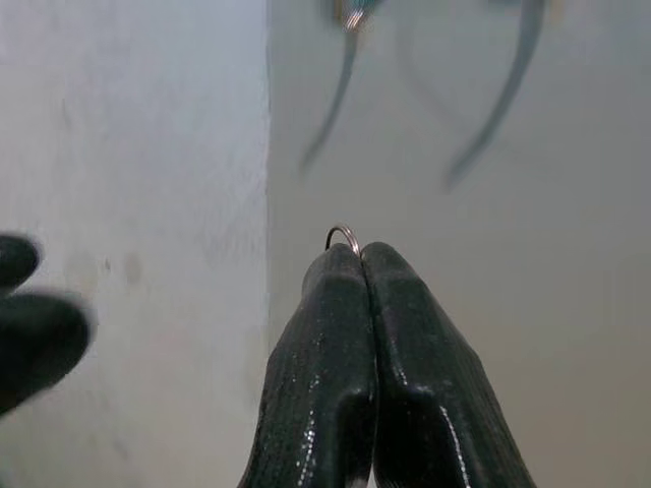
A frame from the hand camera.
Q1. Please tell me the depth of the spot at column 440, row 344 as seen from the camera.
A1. 6.2 cm

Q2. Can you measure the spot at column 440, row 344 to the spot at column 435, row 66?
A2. 9.4 cm

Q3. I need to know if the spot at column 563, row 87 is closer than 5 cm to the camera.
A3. No

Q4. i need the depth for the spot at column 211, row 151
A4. 20.4 cm

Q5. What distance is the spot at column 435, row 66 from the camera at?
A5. 12.4 cm

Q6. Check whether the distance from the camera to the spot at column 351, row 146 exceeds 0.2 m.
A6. No

